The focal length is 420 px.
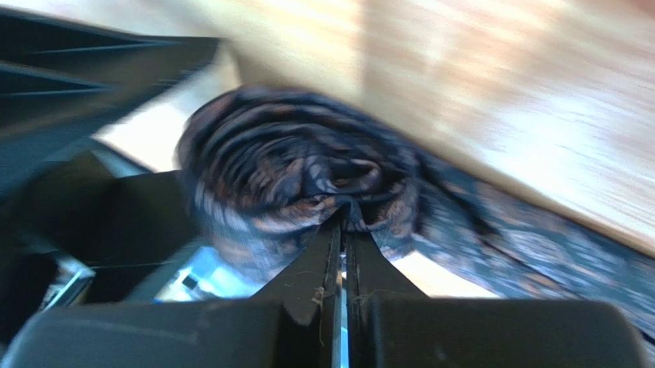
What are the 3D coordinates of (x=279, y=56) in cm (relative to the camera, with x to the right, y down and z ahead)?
(-1.5, -4.1, 13.6)

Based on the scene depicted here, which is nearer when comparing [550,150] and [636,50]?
[636,50]

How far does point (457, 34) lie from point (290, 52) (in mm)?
57

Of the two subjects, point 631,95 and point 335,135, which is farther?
point 335,135

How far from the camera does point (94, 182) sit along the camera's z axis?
193mm

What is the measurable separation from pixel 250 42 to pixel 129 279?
0.109m

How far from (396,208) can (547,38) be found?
0.070 metres

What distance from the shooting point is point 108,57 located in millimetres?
139

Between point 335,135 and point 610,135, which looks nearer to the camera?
point 610,135

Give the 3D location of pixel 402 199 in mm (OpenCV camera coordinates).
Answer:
(25, 5, 137)

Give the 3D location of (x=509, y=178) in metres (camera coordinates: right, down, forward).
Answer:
(0.053, -0.002, 0.121)

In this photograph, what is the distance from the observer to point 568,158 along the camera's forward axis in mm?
102

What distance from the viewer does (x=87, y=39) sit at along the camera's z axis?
0.143m

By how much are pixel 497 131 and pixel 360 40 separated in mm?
43

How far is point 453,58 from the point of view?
0.098 m

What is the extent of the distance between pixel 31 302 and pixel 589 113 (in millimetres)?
188

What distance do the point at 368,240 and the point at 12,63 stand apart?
0.124 meters

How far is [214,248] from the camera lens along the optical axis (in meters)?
0.151

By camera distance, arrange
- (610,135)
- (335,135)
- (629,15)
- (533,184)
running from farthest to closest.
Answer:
1. (335,135)
2. (533,184)
3. (610,135)
4. (629,15)

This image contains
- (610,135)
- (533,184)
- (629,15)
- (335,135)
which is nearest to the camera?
(629,15)

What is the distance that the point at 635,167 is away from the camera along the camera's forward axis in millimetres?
93

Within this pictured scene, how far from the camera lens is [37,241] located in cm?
16.3

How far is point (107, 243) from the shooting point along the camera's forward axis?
0.624 feet
